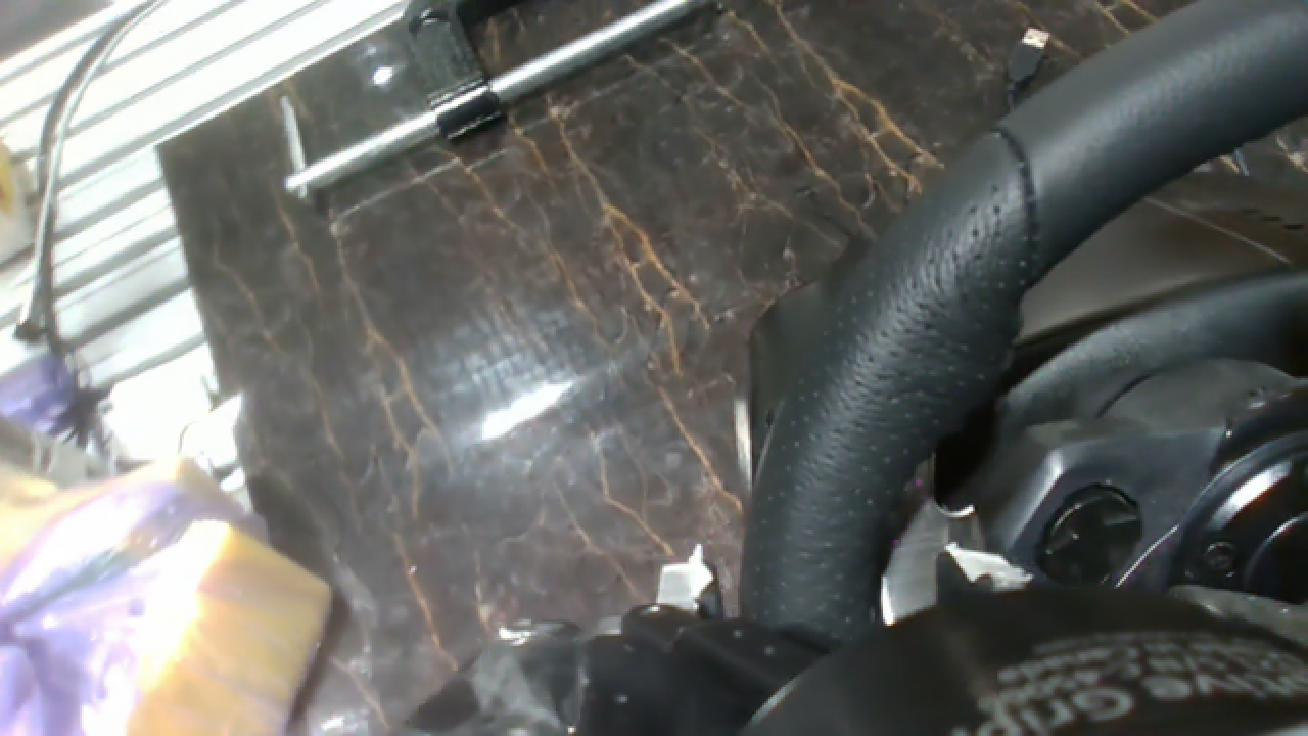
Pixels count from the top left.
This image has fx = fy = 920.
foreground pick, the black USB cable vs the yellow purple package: The yellow purple package.
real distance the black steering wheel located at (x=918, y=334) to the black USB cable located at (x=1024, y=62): 38.3cm.
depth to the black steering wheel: 17.8cm.
